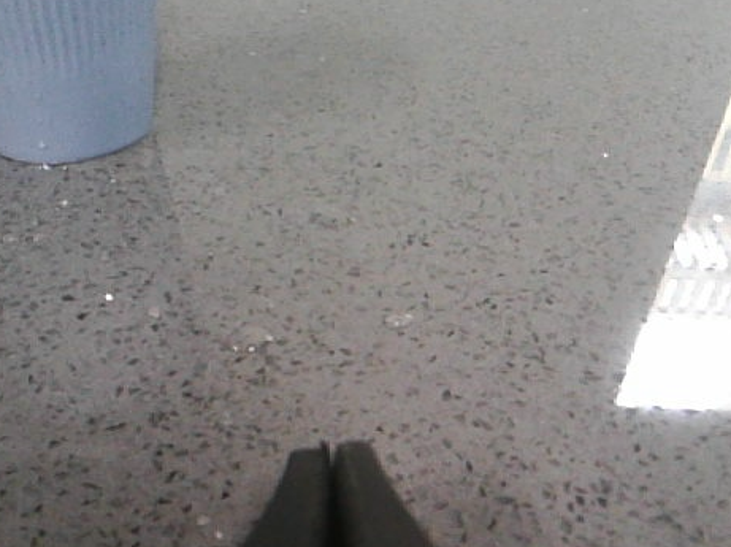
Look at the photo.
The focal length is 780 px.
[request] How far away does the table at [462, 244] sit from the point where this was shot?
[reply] Roughly 9.7 in
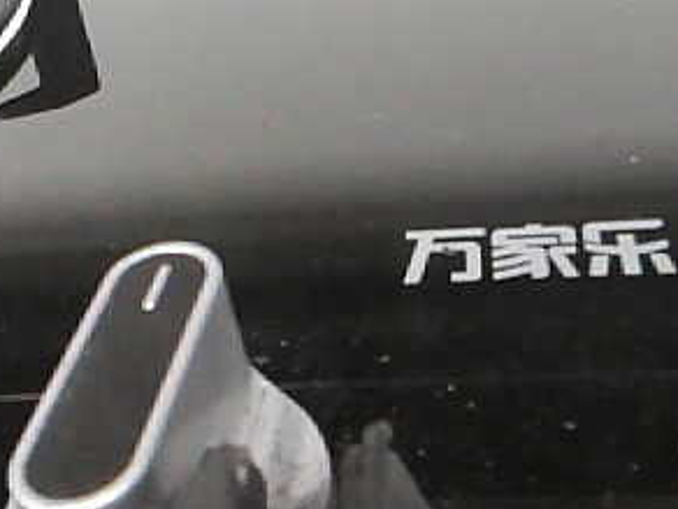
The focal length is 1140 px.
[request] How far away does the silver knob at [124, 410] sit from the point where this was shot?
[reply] Roughly 5.0 in
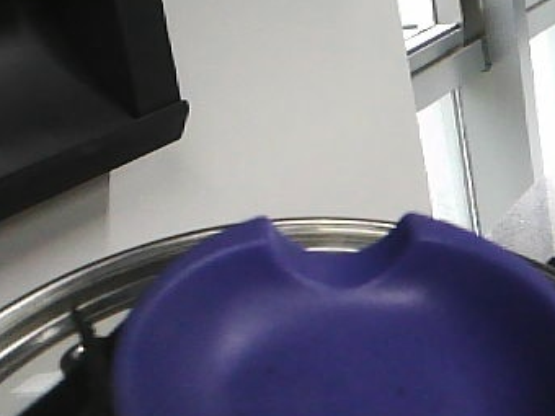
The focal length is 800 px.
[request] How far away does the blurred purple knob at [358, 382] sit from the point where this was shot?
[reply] Roughly 3.8 in
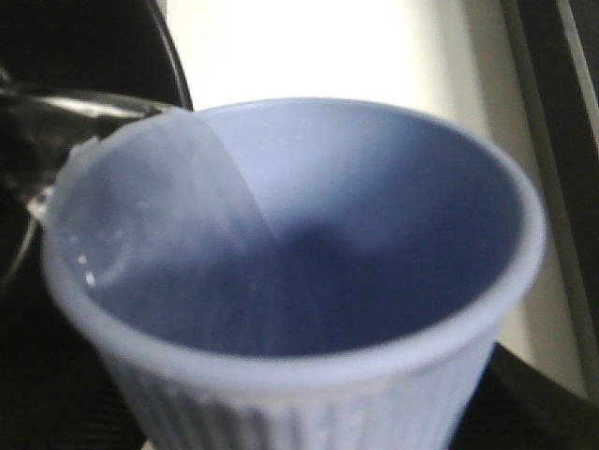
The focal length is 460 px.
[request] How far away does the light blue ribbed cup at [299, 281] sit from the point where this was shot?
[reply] Roughly 5.6 in
